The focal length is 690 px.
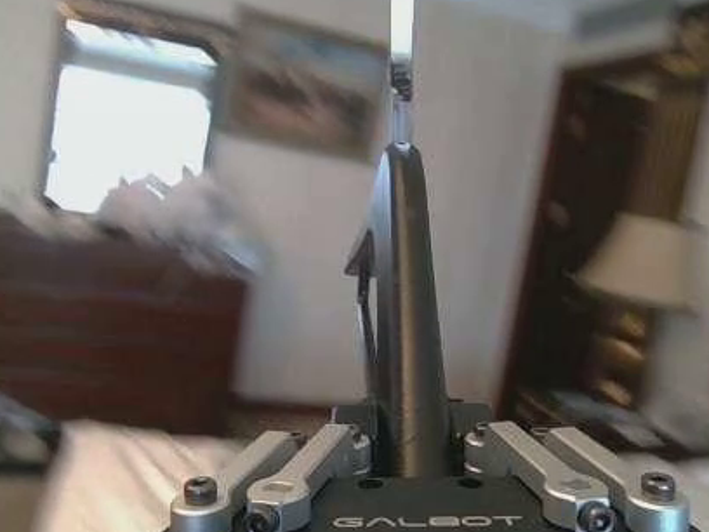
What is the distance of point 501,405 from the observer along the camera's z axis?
3.83 meters

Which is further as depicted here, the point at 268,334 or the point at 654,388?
the point at 268,334

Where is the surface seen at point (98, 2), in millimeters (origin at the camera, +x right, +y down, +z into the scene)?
(-1132, -1165, 3033)

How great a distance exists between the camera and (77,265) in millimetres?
2779

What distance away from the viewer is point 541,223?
377.3 centimetres

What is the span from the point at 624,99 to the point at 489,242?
103.7cm

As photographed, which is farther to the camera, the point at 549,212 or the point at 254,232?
the point at 549,212

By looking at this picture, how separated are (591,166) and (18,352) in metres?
2.95

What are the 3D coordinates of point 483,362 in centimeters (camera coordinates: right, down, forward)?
(75.0, 55.8, 394.8)

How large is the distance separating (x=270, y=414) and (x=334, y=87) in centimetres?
171.0

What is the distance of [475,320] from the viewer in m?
3.89

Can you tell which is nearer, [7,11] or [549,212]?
[7,11]

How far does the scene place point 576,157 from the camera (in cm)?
372.9

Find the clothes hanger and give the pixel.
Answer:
(405, 287)

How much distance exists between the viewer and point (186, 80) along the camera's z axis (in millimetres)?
3210

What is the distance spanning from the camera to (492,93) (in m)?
3.70

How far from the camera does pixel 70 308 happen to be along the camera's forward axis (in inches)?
110.11

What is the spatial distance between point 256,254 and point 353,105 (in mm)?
1017
